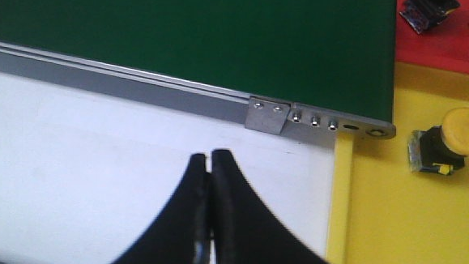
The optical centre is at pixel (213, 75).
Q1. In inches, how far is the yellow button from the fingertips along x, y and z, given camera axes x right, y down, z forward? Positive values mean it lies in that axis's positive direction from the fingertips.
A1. [7.1, 0.2, 7.1]

